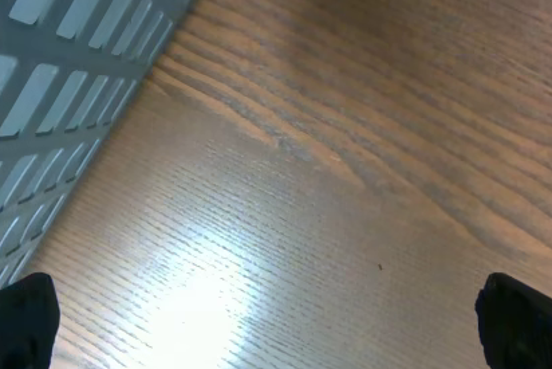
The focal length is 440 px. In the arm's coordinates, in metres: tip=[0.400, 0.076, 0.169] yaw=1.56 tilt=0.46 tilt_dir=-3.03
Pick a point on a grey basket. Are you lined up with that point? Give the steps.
Grey basket: at (11, 3)
Spot straight below the gripper: (278, 198)
Error right in the picture ≈ -0.061 m
Error up in the picture ≈ 0.068 m
Picture right, in the arm's axes = (cos(yaw), sin(yaw)) = (cos(1.56), sin(1.56)) = (0.011, 1.000)
Picture up, in the arm's axes = (-sin(yaw), cos(yaw)) = (-1.000, 0.011)
Move = error right × picture right + error up × picture up = -0.061 × (0.011, 1.000) + 0.068 × (-1.000, 0.011) = (-0.069, -0.060) m
New position = tip + move = (0.400, 0.076) + (-0.069, -0.060) = (0.331, 0.016) m
Length of the move = √((-0.069)² + (-0.060)²) = 0.091 m
Lined up (within 0.02 m)? 0.091 ≥ 0.02, so no
